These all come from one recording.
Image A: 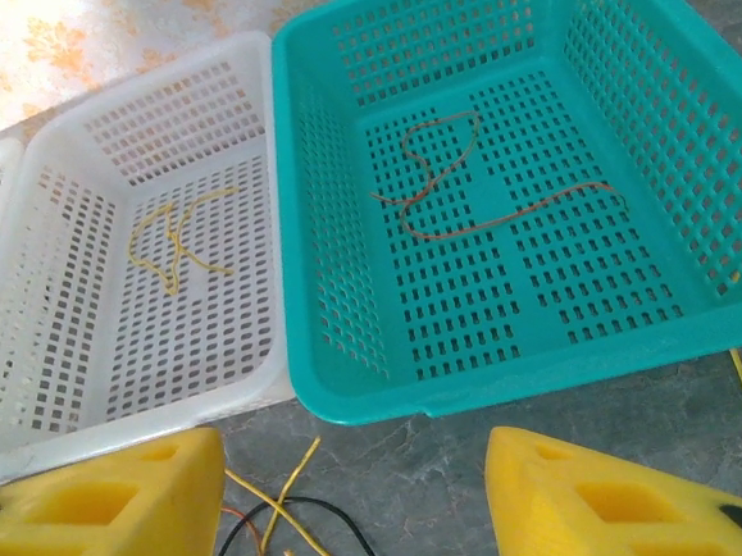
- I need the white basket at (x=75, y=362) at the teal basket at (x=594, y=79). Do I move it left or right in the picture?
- Right
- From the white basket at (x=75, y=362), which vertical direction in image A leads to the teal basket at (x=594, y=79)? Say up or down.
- Up
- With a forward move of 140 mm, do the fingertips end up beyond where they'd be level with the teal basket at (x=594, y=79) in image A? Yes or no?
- No
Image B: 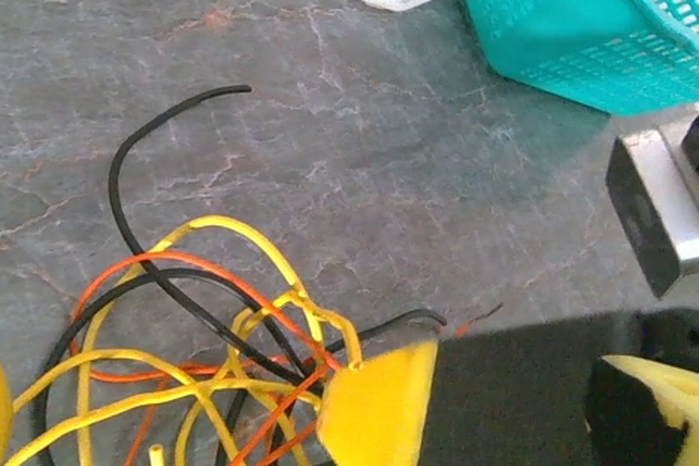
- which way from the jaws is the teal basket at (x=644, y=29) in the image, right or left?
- Right
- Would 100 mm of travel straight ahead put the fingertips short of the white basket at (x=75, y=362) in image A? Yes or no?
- Yes
